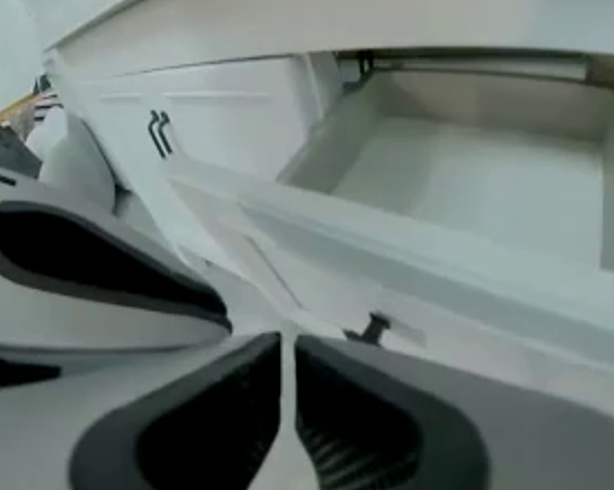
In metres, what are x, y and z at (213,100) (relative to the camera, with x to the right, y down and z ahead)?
(-0.109, -0.164, 0.349)

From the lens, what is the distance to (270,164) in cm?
37.1

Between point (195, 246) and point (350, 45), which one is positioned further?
point (195, 246)

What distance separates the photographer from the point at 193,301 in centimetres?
12.3

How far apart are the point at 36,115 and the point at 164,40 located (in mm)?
1746

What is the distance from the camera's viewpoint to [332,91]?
0.281m

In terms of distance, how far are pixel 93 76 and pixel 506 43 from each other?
0.631m

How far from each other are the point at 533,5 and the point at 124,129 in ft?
2.124

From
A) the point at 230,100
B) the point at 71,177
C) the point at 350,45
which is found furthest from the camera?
the point at 71,177

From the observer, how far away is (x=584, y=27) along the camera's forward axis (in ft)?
0.404

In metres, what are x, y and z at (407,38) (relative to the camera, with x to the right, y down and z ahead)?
(0.067, -0.133, 0.185)

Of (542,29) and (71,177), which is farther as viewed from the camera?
(71,177)

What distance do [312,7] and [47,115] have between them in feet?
5.540

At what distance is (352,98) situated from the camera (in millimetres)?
291

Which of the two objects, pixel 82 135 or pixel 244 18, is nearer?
pixel 244 18

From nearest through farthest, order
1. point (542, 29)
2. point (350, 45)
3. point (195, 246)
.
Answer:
point (542, 29) < point (350, 45) < point (195, 246)

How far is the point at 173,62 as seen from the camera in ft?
1.106

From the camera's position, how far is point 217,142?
15.95 inches

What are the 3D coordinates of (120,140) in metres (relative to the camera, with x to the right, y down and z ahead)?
(-0.389, -0.206, 0.611)

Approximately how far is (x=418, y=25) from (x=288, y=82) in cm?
12.9

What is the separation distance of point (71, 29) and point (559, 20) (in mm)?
571

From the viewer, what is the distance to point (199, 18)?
26.5 cm

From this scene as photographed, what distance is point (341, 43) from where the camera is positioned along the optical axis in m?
0.213
